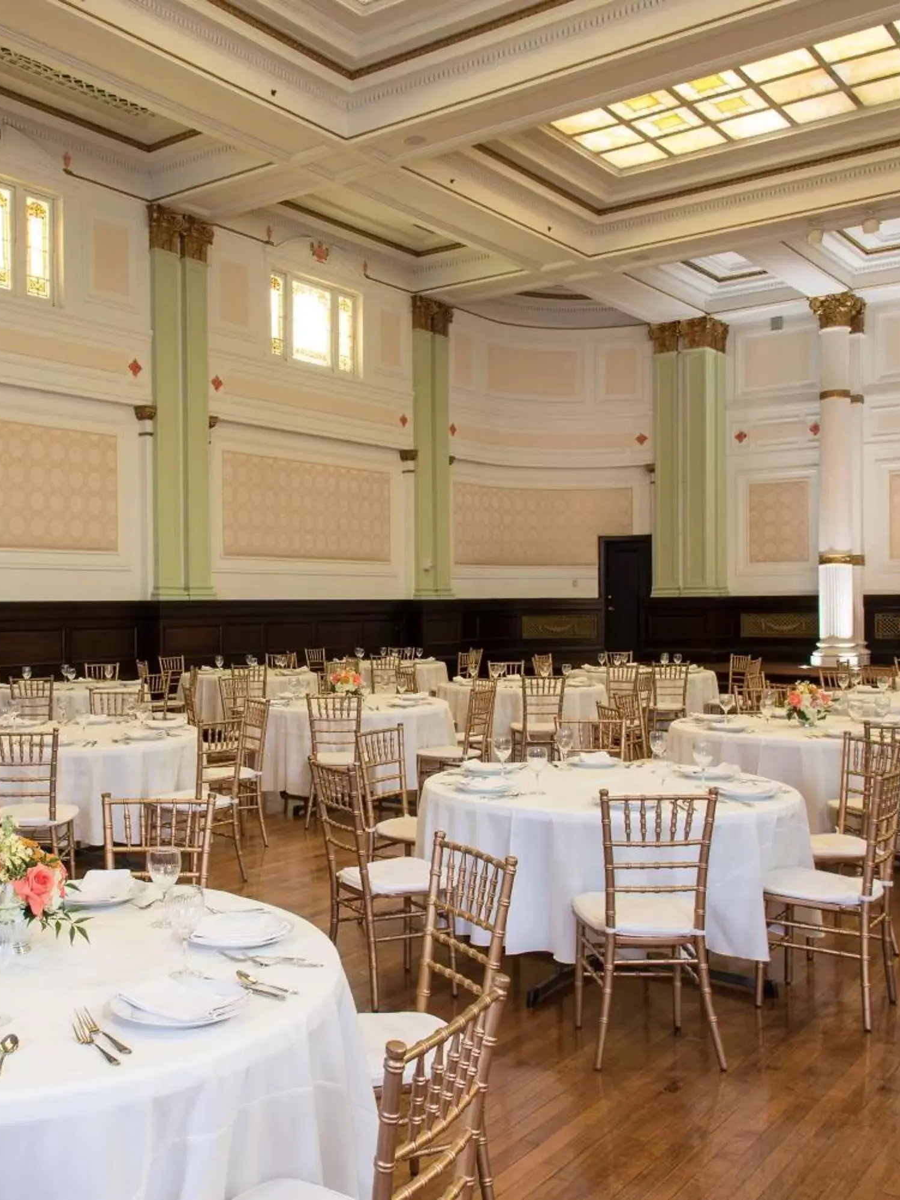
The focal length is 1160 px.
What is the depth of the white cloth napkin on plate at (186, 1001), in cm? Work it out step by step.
Edge pixels: (110, 1000), (245, 1000)
True span ≈ 28.0 cm
Apparent span = 245 - 110 = 135 px
Distance = focal length · true span / apparent span = 1160 · 28.0 / 135 = 240.6 cm
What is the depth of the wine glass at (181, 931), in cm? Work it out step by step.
Edge pixels: (185, 885), (185, 975)
True span ≈ 21.9 cm
Apparent span = 975 - 885 = 90 px
Distance = focal length · true span / apparent span = 1160 · 21.9 / 90 = 282.3 cm
